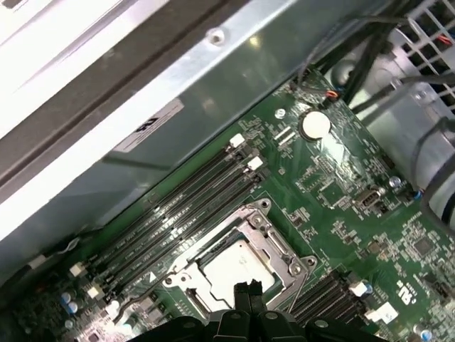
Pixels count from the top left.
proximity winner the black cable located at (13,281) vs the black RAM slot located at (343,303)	The black cable
